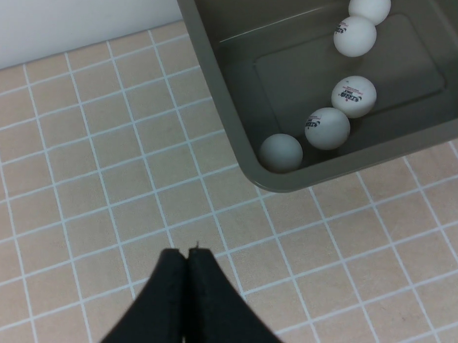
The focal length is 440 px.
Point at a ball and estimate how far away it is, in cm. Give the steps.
Pixel: (328, 128)
Edge pixels: (305, 128), (349, 128)
Span in the image = 349 - 305 = 44 px
True span ~ 3.9 cm
Depth = focal length * true span / span in the image = 440 * 3.9 / 44 = 39.0 cm
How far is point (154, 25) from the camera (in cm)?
50.1
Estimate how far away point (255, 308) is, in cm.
39.7
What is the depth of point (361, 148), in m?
0.431
